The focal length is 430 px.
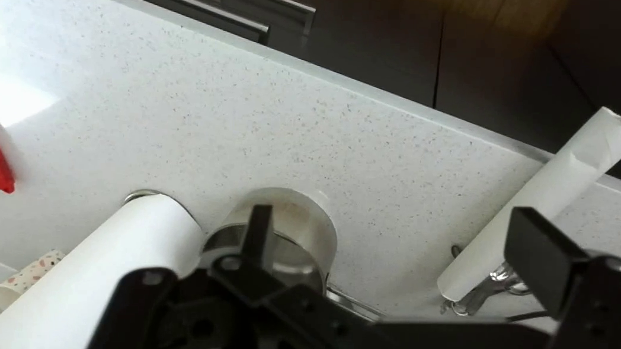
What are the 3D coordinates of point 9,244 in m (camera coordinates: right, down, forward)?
(-0.579, 0.135, 0.835)

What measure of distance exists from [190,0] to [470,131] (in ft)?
1.281

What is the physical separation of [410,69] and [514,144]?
208mm

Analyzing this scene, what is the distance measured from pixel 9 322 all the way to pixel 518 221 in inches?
20.59

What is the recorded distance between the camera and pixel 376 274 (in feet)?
2.055

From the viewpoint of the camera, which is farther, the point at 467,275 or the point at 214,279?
the point at 467,275

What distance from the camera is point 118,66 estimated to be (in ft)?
1.791

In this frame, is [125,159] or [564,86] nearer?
[125,159]

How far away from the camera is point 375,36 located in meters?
0.723

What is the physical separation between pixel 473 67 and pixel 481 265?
13.94 inches

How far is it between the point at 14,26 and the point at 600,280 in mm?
668

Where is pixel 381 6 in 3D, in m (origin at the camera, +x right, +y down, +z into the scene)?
(0.142, -0.335, 0.870)

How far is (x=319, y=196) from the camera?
575 millimetres

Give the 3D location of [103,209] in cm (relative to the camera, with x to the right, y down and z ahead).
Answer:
(-33.6, 5.7, 70.5)

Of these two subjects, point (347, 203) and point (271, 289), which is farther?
point (347, 203)

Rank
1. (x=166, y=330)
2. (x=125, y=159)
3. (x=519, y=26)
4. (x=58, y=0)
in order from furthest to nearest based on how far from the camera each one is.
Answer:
1. (x=519, y=26)
2. (x=125, y=159)
3. (x=58, y=0)
4. (x=166, y=330)

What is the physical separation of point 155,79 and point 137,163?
0.480 ft

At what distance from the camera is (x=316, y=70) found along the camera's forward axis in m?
0.504

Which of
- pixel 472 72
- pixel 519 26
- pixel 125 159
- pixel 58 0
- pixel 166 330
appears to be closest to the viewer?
pixel 166 330

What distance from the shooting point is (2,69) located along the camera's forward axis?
59.8 cm

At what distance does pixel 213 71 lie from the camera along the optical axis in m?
0.515

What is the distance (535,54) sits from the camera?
0.863 m

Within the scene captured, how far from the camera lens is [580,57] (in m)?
0.814
